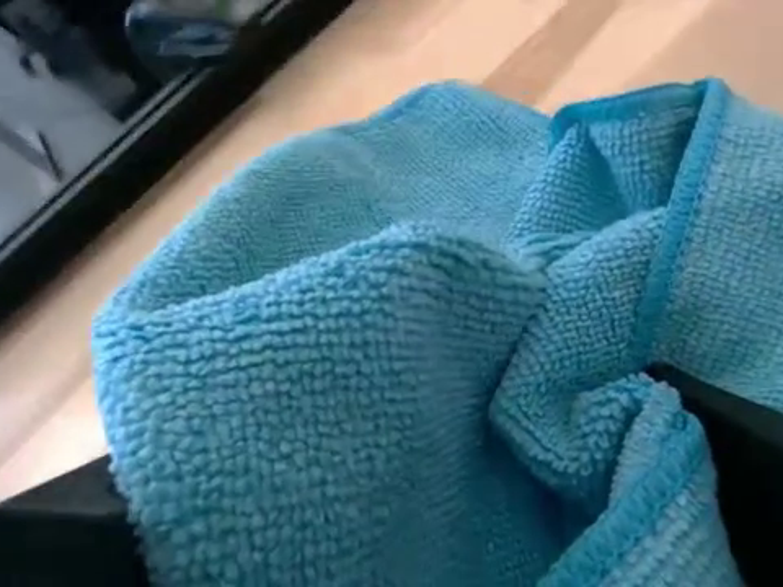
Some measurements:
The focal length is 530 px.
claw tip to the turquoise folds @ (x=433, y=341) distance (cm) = 3
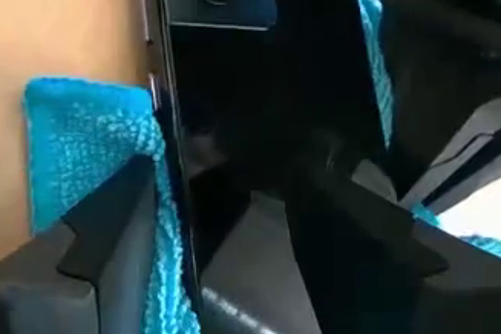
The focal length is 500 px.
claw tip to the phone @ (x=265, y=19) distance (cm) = 4
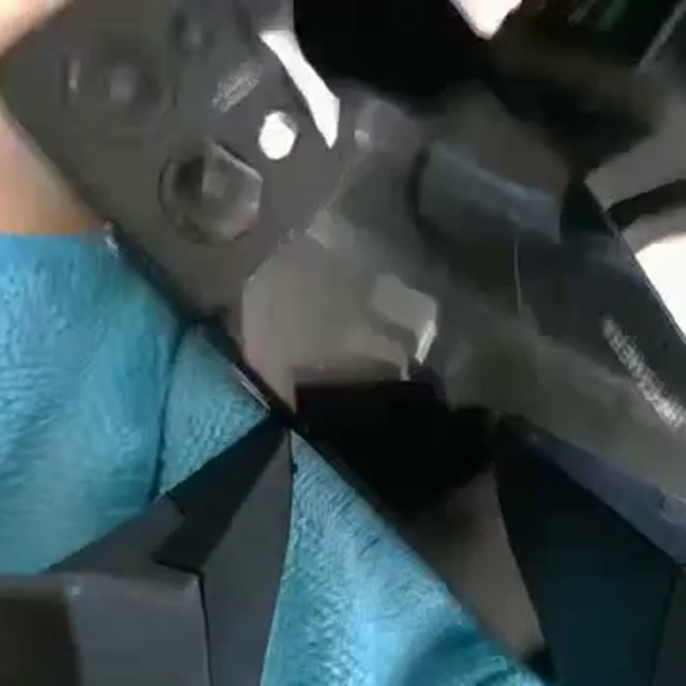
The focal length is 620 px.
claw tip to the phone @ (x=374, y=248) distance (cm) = 4
